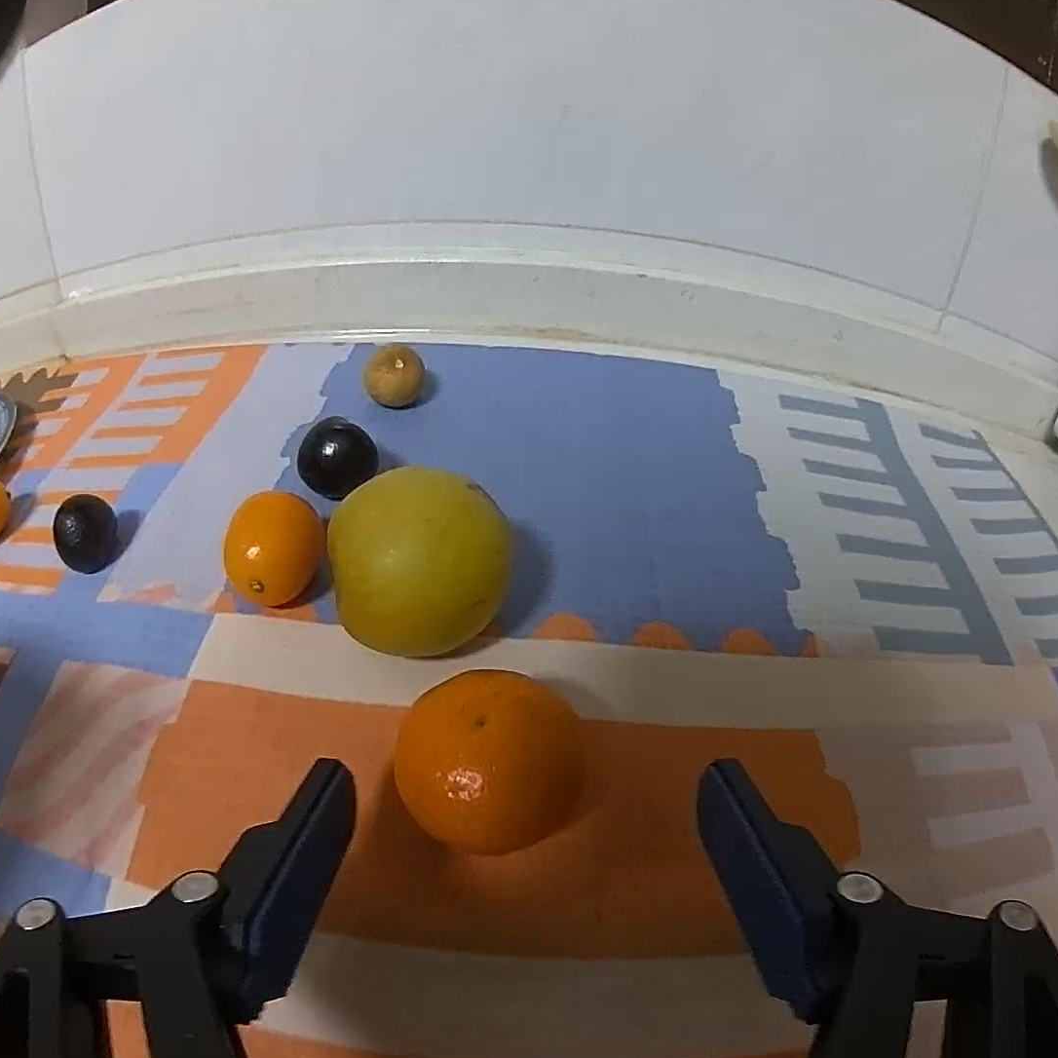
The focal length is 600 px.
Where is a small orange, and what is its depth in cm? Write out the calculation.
Location: (487, 761)
Endpoints: (394, 761), (584, 761)
Apparent size = 584 - 394 = 190 px
Real size ≈ 3.8 cm
Depth = focal length × real size / apparent size = 600 × 3.8 / 190 = 12.0 cm
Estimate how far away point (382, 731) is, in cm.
14.7
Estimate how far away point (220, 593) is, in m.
0.175
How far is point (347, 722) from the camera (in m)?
0.148
